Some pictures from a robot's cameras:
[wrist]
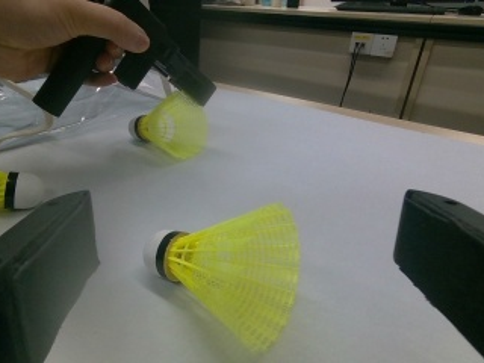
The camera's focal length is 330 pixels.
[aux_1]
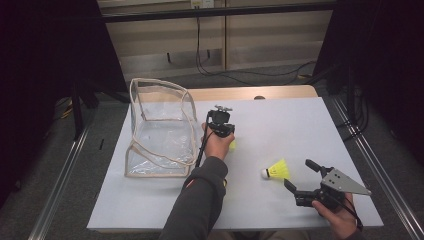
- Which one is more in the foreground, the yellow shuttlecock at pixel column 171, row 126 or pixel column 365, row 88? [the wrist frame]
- The nearer one is the yellow shuttlecock at pixel column 171, row 126.
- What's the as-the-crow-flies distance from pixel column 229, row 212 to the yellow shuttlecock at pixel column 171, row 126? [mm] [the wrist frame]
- 120 mm or so.
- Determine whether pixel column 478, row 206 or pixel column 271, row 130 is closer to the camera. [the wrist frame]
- Pixel column 478, row 206, by the look of it.
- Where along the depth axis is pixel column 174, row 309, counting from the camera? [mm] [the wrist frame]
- It's 167 mm away.
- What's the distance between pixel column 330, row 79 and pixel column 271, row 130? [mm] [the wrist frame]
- Estimated: 1288 mm.
